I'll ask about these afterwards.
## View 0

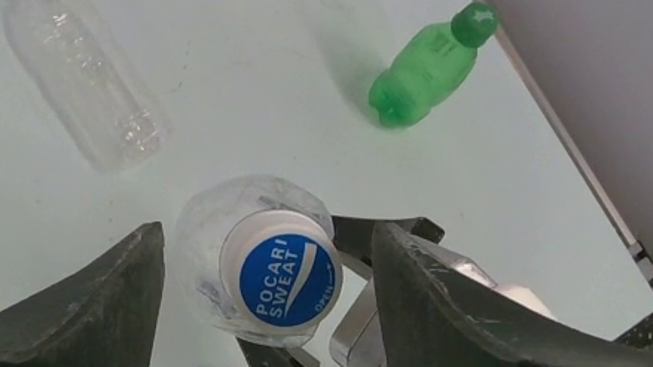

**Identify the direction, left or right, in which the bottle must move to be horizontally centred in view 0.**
Left

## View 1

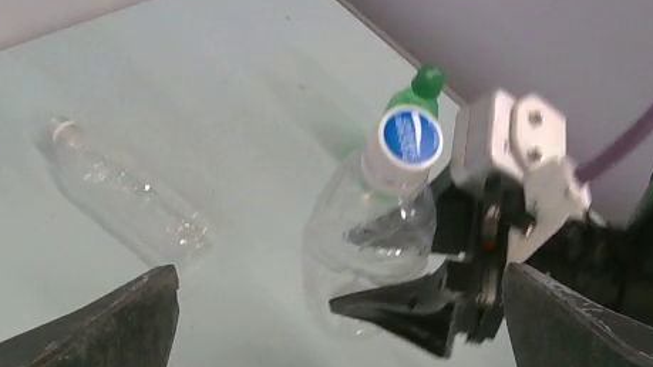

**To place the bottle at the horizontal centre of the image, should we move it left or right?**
Right

